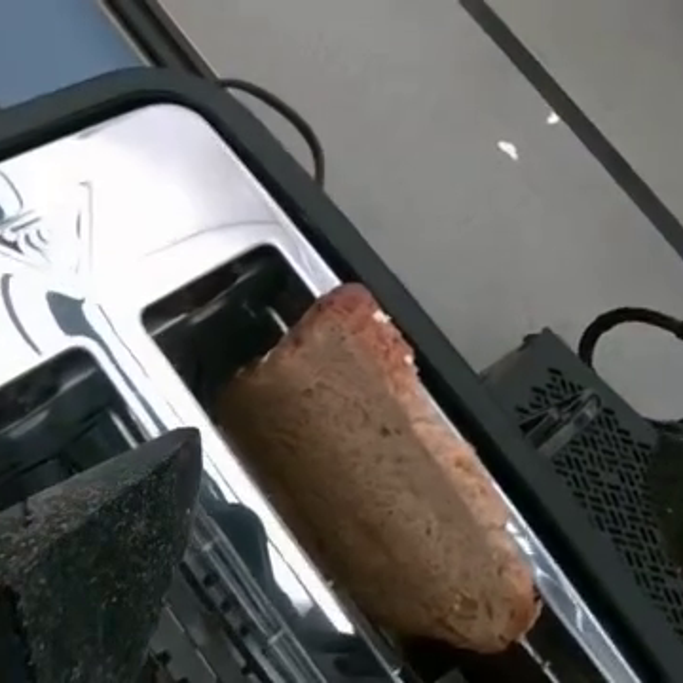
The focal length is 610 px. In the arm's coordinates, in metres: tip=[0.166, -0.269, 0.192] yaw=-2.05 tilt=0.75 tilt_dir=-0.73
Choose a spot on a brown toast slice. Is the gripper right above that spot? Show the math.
Brown toast slice: at (387, 473)
Going straight down, the gripper lands at: (398, 460)
Error right in the picture ≈ -0.001 m
Error up in the picture ≈ -0.002 m
Picture right, in the arm's axes = (cos(yaw), sin(yaw)) = (cos(-2.05), sin(-2.05)) = (-0.461, -0.887)
Picture up, in the arm's axes = (-sin(yaw), cos(yaw)) = (0.887, -0.461)
Move = error right · picture right + error up · picture up = -0.001 · (-0.461, -0.887) + (-0.002) · (0.887, -0.461) = (-0.001, 0.002) m
New position = tip + move = (0.166, -0.269) + (-0.001, 0.002) = (0.165, -0.267) m
Distance to move = √((-0.001)² + 0.002²) = 0.002 m
Lined up (within 0.02 m)? 0.002 < 0.02, so yes
